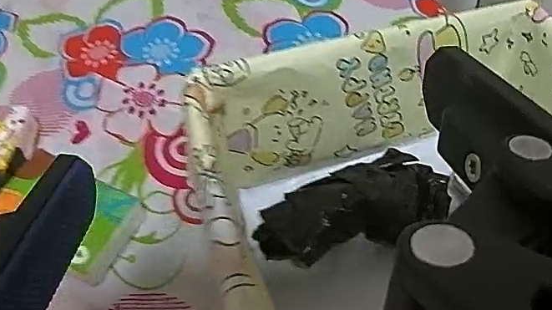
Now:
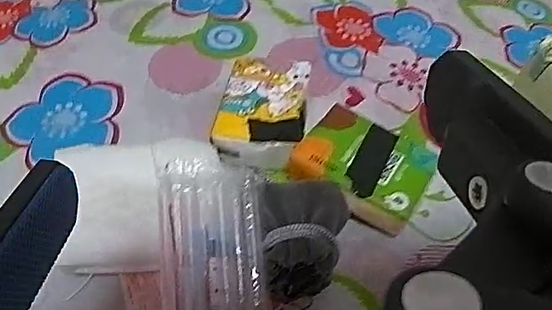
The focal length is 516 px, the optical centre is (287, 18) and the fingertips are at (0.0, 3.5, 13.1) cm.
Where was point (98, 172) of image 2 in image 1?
out of view
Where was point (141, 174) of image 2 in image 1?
out of view
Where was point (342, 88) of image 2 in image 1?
[71, 123]
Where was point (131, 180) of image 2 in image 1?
out of view
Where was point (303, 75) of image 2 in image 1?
[18, 120]
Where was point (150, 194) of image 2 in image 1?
out of view
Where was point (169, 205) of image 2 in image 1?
out of view
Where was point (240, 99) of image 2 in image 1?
out of view
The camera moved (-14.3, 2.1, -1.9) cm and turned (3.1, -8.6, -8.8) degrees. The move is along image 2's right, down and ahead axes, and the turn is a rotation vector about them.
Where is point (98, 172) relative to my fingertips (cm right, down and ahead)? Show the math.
Same point in image 1: out of view, so can't triangulate
Estimated depth ≈ 23.0 cm
Right of the camera ≈ -9.1 cm
Down from the camera ≈ 7.4 cm
From the fingertips = (right, down, depth) - fingertips = (-9.1, 7.4, 23.0) - (0.0, 3.5, 13.1) = (-9.1, 3.9, 9.9) cm
Between the fingers? no
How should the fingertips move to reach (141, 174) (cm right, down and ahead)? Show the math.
Same point in image 1: out of view, so can't triangulate
Estimated depth ≈ 22.9 cm
Right of the camera ≈ -6.9 cm
Down from the camera ≈ 7.3 cm
From the fingertips = (right, down, depth) - fingertips = (-6.9, 7.3, 22.9) - (0.0, 3.5, 13.1) = (-6.9, 3.8, 9.8) cm
Between the fingers? no
